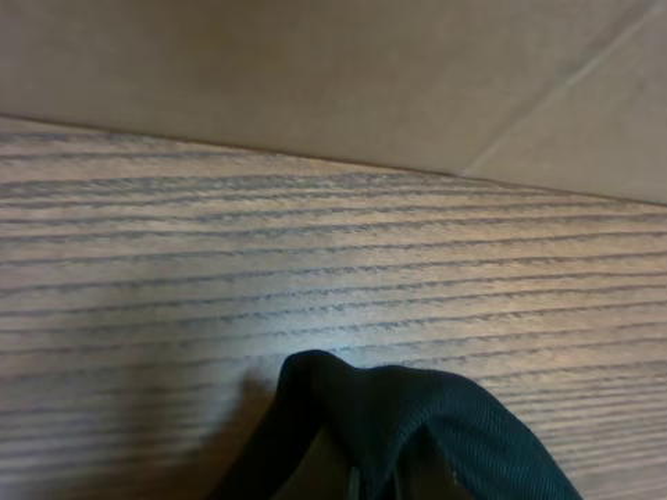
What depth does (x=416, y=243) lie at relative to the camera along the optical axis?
17.0cm

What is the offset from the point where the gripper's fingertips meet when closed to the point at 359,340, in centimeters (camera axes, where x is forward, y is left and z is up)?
(5.7, 0.0, 0.3)

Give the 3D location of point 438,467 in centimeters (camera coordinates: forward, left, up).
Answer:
(6.0, -1.4, -3.0)

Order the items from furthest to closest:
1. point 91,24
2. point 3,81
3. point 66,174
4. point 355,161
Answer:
point 355,161 > point 66,174 > point 3,81 > point 91,24

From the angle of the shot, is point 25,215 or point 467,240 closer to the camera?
point 25,215

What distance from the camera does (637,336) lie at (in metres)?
0.18

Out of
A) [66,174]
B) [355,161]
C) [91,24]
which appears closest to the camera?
[91,24]

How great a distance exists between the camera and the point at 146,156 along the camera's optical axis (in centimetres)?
15.6

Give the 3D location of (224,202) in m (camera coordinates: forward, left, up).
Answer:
(0.158, 0.037, 0.016)

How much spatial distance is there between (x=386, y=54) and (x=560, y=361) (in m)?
0.13

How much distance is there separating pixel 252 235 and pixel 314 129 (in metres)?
0.04

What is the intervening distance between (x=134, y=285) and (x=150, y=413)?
3.8cm

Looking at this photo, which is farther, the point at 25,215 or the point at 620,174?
the point at 620,174

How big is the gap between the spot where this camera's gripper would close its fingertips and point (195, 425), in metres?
0.06

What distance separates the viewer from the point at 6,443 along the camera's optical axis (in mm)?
122

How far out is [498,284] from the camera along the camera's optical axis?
0.17m

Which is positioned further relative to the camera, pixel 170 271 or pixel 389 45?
pixel 170 271

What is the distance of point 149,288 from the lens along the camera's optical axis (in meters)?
0.14

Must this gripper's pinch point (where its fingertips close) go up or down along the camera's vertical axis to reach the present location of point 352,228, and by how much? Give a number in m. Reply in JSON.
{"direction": "up", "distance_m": 0.042}

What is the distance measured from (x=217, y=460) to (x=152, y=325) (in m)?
0.04

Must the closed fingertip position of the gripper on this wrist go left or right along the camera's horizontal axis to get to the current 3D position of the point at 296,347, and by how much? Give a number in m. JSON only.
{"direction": "left", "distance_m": 0.020}

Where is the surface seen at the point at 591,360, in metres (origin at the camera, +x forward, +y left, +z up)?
(0.171, -0.104, -0.045)

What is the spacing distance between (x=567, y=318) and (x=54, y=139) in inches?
7.66

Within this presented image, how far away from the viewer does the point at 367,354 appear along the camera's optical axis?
151 millimetres

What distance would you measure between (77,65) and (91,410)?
9.0cm

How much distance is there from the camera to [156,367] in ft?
0.45

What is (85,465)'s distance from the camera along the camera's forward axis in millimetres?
124
